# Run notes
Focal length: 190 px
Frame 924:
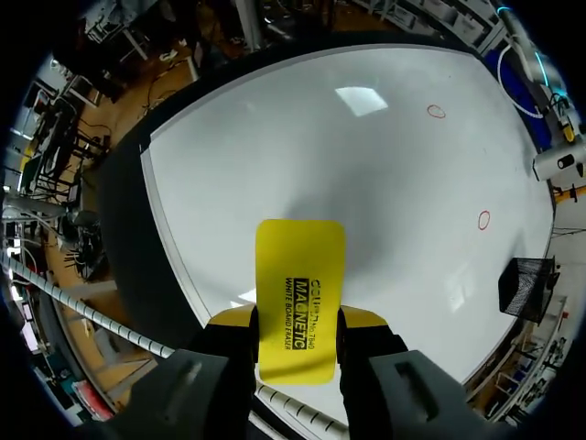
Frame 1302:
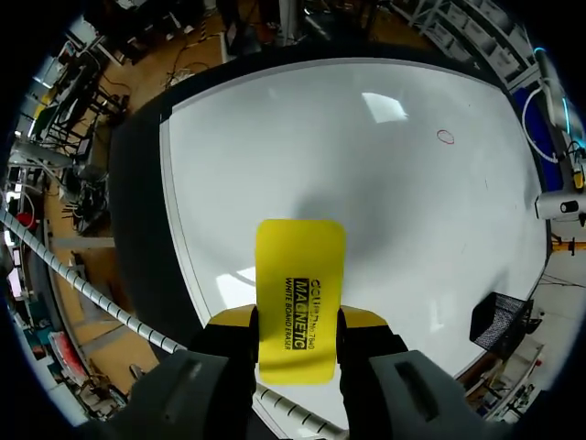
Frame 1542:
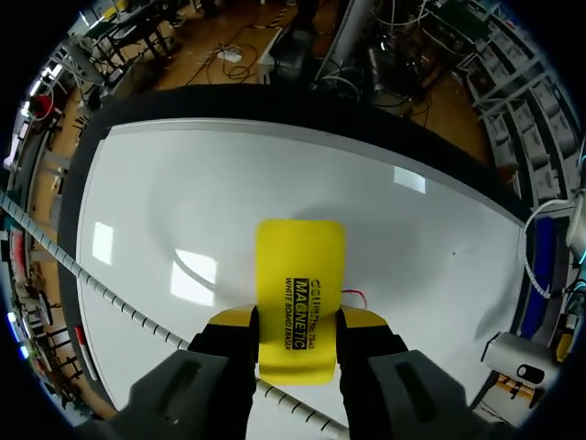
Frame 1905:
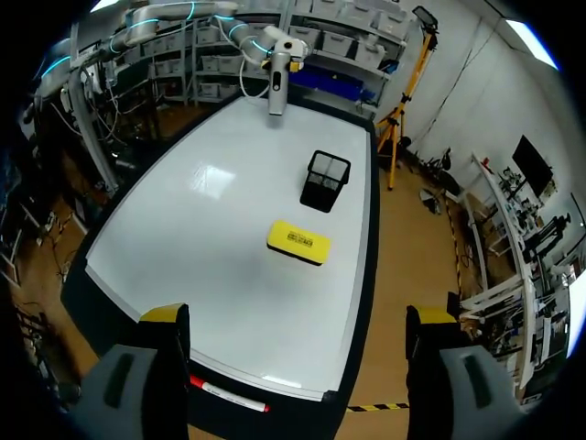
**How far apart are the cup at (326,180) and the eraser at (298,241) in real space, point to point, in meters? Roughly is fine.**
0.12 metres

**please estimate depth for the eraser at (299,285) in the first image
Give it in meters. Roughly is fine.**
0.09 metres

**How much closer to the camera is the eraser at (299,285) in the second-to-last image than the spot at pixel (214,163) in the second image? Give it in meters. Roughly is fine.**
0.10 metres

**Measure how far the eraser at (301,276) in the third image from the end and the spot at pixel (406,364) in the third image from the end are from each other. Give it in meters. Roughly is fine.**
0.06 metres

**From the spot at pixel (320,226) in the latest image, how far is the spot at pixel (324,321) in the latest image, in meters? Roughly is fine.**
0.19 metres

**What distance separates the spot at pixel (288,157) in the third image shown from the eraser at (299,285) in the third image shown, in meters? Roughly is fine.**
0.12 metres

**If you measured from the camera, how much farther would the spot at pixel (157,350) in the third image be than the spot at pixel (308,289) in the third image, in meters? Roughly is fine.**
0.05 metres

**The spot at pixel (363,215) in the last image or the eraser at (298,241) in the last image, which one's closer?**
The eraser at (298,241) in the last image

